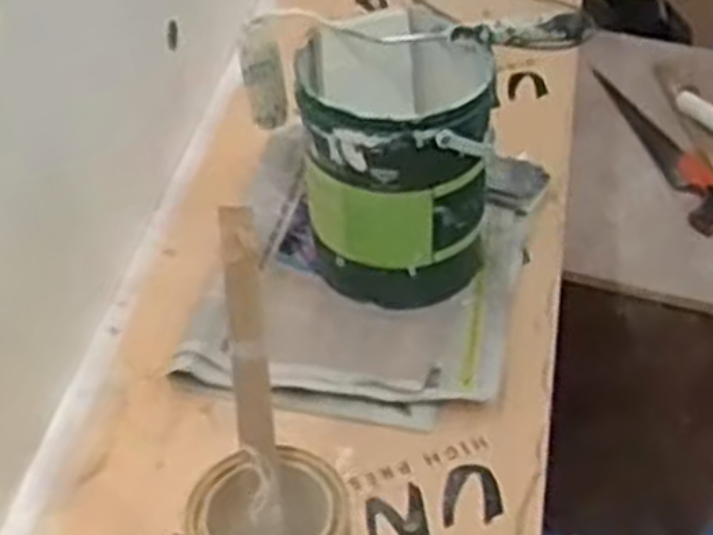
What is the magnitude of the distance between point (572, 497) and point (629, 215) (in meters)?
0.515

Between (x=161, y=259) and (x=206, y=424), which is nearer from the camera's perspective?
(x=206, y=424)

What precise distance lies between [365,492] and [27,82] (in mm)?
410

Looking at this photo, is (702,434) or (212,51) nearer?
(212,51)

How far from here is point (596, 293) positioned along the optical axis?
4.786 feet

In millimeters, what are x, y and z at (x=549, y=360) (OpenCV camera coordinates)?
(177, 85, 963)

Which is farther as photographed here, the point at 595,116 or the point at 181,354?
the point at 595,116

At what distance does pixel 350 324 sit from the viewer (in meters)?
0.983

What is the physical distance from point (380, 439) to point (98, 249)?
319 millimetres

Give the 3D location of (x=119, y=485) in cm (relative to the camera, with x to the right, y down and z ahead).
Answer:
(-19.3, 17.8, 87.5)

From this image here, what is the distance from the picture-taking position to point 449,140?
88.1 cm

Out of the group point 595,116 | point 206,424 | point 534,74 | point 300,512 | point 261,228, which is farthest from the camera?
point 595,116

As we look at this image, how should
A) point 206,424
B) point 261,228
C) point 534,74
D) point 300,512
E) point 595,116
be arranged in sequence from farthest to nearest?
point 595,116 → point 534,74 → point 261,228 → point 206,424 → point 300,512

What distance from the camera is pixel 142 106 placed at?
3.540ft

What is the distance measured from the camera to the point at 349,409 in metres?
0.917

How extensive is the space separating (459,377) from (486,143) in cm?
20.6

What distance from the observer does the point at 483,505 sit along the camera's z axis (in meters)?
0.848

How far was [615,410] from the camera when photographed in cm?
159.7

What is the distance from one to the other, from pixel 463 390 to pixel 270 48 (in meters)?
0.347

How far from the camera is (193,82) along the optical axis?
1.237 meters

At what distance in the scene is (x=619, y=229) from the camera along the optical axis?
1.484 meters

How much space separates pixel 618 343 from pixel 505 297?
0.548 m

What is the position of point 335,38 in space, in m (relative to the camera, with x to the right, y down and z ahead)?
(-0.017, -0.200, 0.953)
